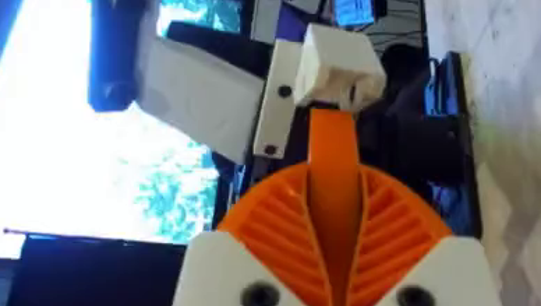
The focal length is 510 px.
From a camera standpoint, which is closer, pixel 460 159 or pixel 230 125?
pixel 230 125

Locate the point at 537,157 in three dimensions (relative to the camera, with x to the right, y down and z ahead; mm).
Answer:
(163, 2, 297)

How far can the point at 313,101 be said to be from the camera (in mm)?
268

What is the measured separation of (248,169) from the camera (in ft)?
1.04

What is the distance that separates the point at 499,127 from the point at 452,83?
0.07 m

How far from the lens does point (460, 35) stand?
1.340 ft

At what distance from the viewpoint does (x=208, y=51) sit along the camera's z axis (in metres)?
0.34

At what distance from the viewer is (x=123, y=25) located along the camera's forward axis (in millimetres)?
323

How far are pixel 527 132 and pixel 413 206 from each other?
0.18 m

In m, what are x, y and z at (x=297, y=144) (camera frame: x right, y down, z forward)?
(0.017, -0.005, 0.311)

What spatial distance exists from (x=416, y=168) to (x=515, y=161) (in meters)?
0.08

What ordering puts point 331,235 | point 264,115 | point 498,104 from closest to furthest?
1. point 331,235
2. point 264,115
3. point 498,104

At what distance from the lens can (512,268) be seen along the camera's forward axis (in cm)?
31.6

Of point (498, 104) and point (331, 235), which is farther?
point (498, 104)

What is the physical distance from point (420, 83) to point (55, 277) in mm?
819

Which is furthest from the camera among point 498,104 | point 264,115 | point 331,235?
point 498,104

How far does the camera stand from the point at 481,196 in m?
0.36

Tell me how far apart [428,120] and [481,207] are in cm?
7.7

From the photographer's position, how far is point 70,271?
1013mm

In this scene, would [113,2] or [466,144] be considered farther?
[466,144]

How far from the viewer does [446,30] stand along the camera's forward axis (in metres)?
0.43

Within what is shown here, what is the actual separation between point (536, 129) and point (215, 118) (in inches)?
7.82

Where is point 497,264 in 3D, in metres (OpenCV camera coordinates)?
(0.154, 0.076, 0.332)
